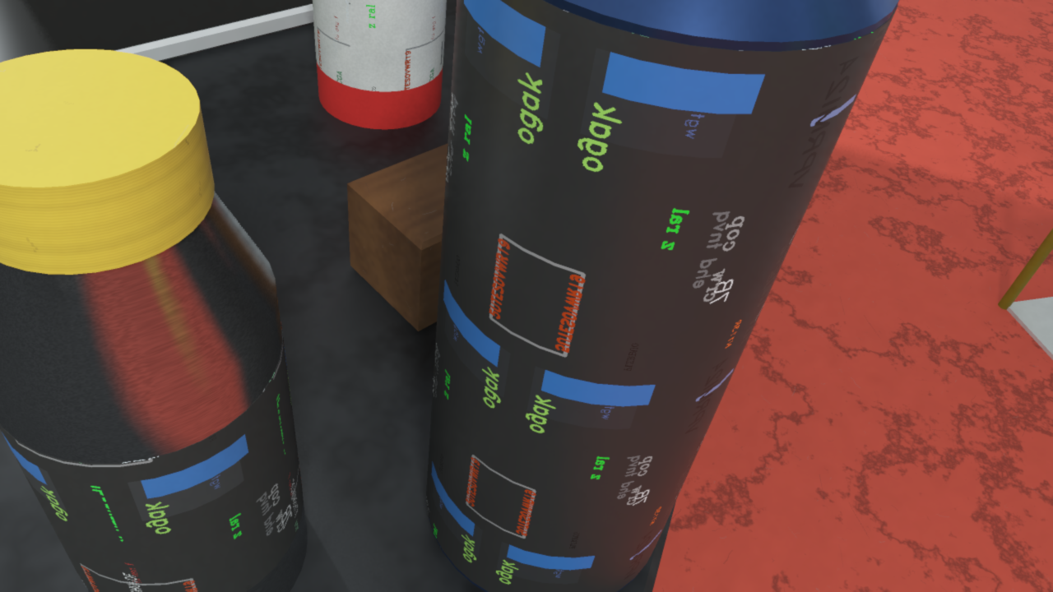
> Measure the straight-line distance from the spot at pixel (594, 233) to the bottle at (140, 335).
5.9cm
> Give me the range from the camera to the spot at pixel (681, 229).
10.0cm
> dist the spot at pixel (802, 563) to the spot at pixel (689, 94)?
109.1cm
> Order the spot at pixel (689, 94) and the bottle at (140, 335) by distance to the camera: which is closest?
the spot at pixel (689, 94)
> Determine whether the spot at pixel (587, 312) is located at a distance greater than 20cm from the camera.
no
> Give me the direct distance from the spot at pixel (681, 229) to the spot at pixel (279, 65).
25.3cm
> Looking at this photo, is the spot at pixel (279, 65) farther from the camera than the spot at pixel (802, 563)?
no
